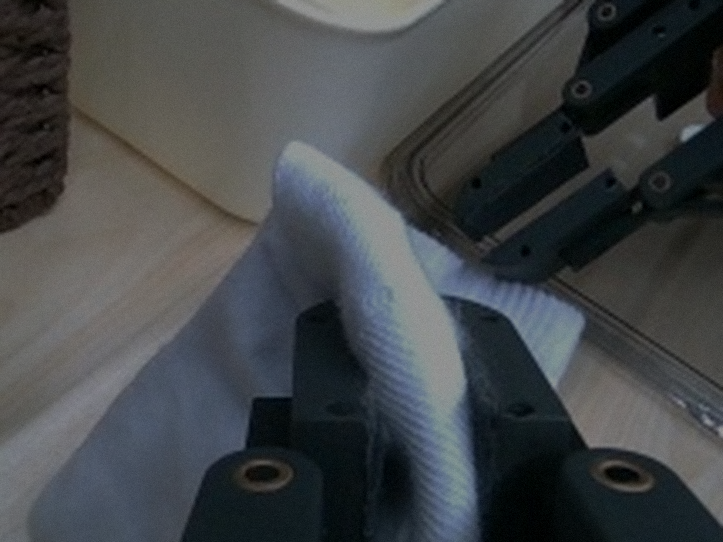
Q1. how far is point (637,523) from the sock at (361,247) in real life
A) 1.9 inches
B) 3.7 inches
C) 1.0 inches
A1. A

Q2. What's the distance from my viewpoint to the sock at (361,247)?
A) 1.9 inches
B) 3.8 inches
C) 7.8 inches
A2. B

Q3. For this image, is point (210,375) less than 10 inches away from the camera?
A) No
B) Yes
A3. B

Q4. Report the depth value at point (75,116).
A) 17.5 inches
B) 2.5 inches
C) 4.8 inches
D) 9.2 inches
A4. D

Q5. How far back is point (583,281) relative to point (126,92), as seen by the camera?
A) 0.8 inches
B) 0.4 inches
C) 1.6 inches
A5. C

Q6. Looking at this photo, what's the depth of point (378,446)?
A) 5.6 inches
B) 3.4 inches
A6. B

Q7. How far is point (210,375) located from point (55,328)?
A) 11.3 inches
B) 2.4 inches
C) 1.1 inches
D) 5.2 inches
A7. B

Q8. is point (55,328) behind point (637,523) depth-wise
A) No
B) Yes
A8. B

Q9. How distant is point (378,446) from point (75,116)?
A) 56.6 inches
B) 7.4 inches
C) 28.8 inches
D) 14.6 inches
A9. B

